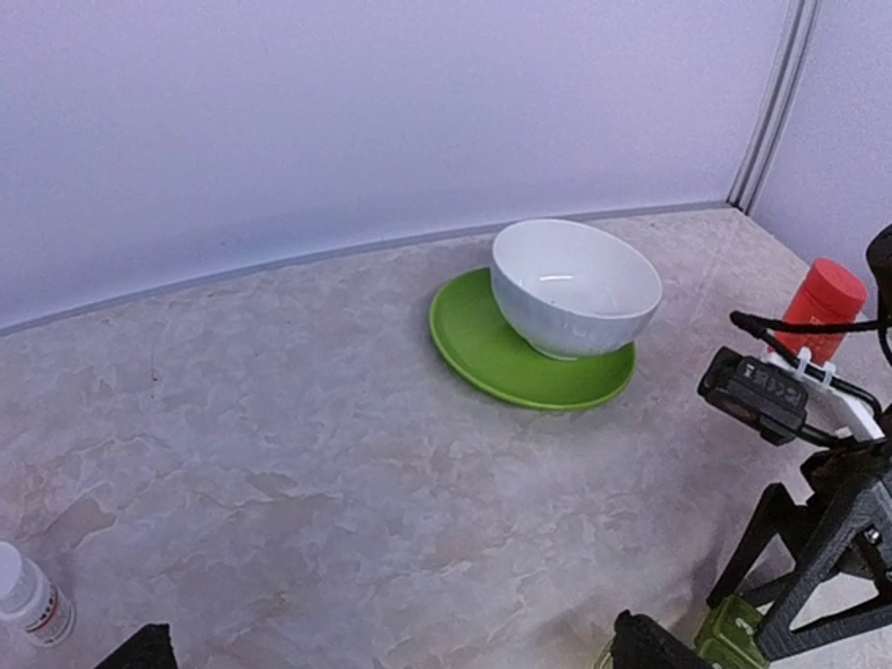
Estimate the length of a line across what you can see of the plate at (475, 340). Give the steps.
True size ≈ 14.0 cm
Opposite edges: (433, 303), (614, 396)
Apparent size = √((614 − 433)² + (396 − 303)²) = 203 px
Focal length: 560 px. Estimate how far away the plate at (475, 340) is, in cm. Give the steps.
Distance = focal length × true size / apparent size = 560 × 14.0 / 203 = 38.6 cm
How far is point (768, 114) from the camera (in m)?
0.576
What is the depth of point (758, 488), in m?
0.312
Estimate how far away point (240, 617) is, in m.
0.245
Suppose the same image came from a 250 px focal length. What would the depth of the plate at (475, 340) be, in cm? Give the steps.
Distance = focal length × true size / apparent size = 250 × 14.0 / 203 = 17.2 cm
